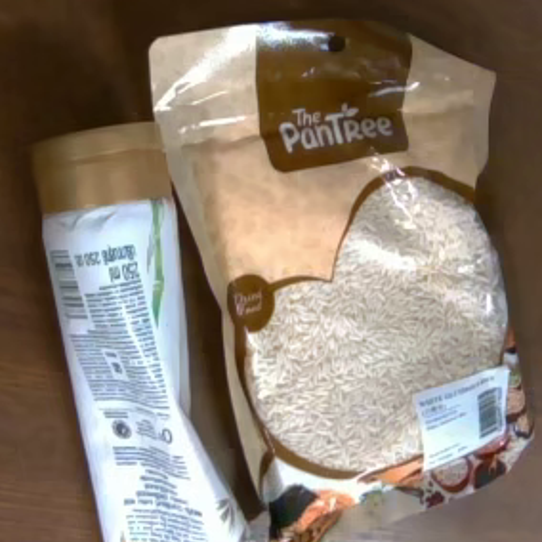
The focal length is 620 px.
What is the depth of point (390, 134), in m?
0.282
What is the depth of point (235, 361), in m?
0.259
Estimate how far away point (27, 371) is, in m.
0.248
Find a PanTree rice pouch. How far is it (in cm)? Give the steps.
Pixel: (321, 115)
Edge pixels: (305, 22), (432, 504)
Size in the image = √((432 - 305)² + (504 - 22)²) = 498 px
True size ≈ 22.2 cm
Distance from the camera = focal length · true size / size in the image = 620 · 22.2 / 498 = 27.6 cm
